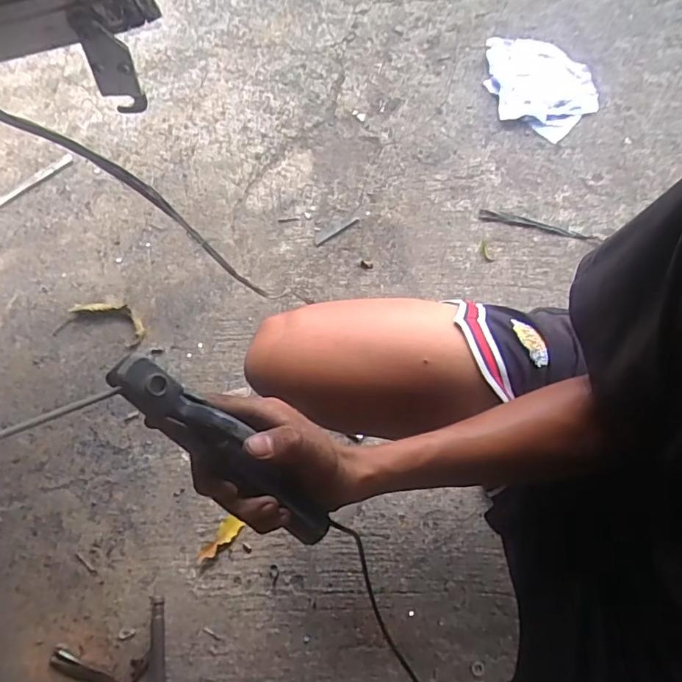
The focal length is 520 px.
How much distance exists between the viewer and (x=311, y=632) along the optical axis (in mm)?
758

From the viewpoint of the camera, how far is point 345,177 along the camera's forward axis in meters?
0.972

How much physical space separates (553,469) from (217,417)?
0.891 feet

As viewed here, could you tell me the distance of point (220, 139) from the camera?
1033 mm

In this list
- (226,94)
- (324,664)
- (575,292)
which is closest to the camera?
(575,292)

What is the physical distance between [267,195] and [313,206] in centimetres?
9.2

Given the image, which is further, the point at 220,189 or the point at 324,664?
the point at 220,189

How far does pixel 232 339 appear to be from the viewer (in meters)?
0.903

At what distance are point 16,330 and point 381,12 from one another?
3.104 feet

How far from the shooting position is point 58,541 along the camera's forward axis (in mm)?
835

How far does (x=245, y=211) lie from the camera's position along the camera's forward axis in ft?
3.224

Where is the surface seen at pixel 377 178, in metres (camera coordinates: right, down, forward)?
(0.067, -0.298, 0.960)

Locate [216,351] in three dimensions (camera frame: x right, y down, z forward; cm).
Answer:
(-21.5, 1.8, 90.2)

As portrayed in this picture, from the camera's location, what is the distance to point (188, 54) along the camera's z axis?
1090 mm

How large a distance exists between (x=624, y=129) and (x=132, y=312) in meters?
0.915

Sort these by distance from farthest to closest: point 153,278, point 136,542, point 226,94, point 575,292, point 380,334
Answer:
1. point 226,94
2. point 153,278
3. point 136,542
4. point 380,334
5. point 575,292

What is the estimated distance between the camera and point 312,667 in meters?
0.746

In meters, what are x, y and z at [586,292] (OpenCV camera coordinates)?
(0.195, -0.039, 0.416)

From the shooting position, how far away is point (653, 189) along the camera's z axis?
33.90 inches

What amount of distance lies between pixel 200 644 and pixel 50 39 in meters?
0.879

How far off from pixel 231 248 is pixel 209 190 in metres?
0.138

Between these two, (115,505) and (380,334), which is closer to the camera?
(380,334)

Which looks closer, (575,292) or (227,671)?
(575,292)
